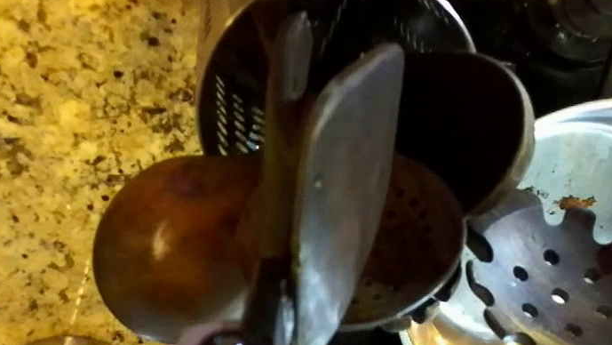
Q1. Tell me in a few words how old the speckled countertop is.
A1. Can't tell from the photo.

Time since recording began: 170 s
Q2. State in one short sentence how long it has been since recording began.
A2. It has been 170 seconds since recording began.

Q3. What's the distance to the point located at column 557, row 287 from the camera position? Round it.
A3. 25 centimetres.

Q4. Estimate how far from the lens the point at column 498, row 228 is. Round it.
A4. 26 centimetres.

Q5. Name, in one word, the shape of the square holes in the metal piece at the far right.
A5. Round

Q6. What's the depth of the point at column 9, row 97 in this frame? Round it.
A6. 43 centimetres.

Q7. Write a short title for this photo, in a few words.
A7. Metal kitchenware on a speckled countertop

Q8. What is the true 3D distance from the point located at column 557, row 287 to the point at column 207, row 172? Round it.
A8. 15 centimetres.

